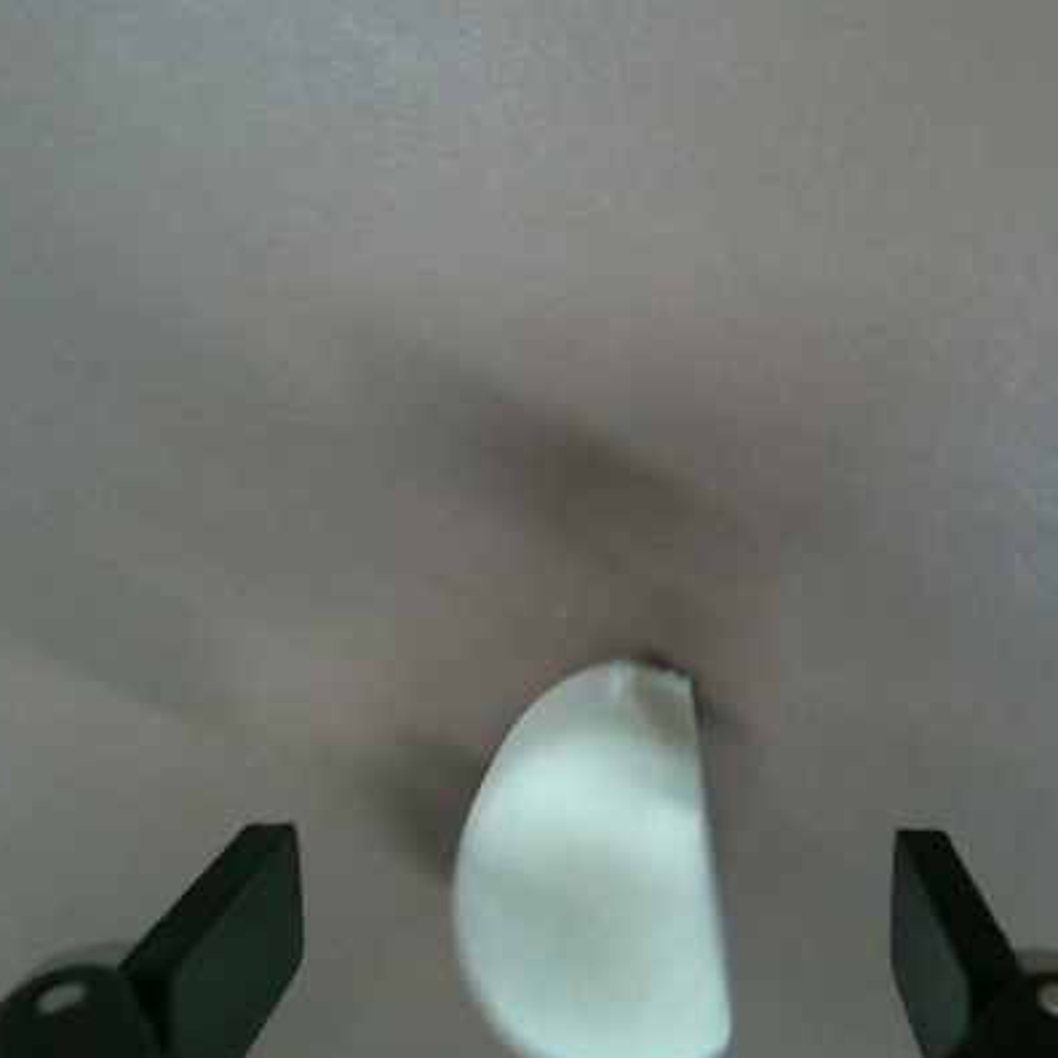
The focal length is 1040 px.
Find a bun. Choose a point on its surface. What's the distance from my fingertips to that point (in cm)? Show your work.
Where the fingertips would meet: pixel (595, 892), depth ≈ 16.4 cm
Bun: pixel (594, 877), depth ≈ 16.2 cm
Ahead = object depth − fingertip depth = 16.2 − 16.4 = -0.2 cm
Right of the fingertips ≈ 0.0 cm
Down from the fingertips ≈ -0.3 cm
Distance = √(ahead² + right² + down²) = √((-0.2)² + 0.0² + (-0.3)²) = 0.4 cm
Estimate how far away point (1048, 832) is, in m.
0.203
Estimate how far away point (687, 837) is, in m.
0.167
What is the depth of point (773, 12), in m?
0.165
